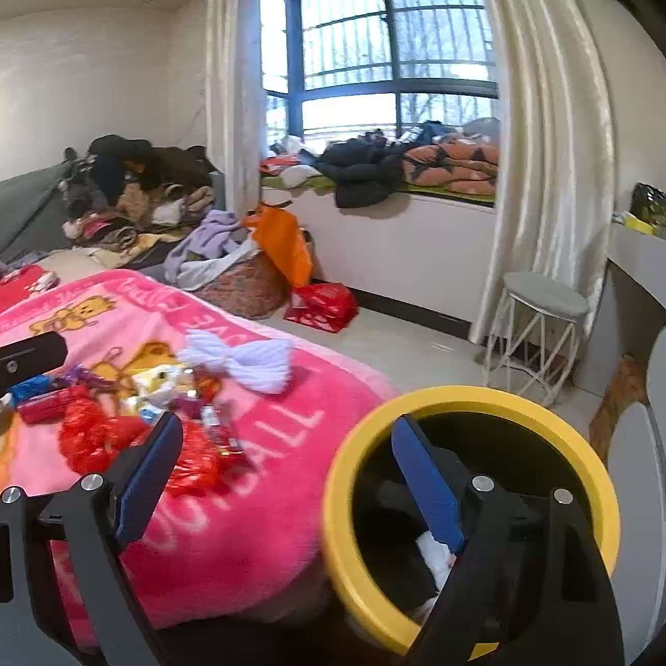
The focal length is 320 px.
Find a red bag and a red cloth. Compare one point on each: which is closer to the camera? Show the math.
Red bag: pixel (325, 306), depth ≈ 150.4 cm
Red cloth: pixel (29, 273), depth ≈ 97.3 cm
Depths: 97.3 < 150.4
Closer to the camera: red cloth
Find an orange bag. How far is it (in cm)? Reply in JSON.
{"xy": [279, 236], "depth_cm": 149.9}
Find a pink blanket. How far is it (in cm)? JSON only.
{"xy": [211, 554], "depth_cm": 17.9}
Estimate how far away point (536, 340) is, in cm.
96.6
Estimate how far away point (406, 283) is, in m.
1.457
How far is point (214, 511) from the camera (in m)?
0.210
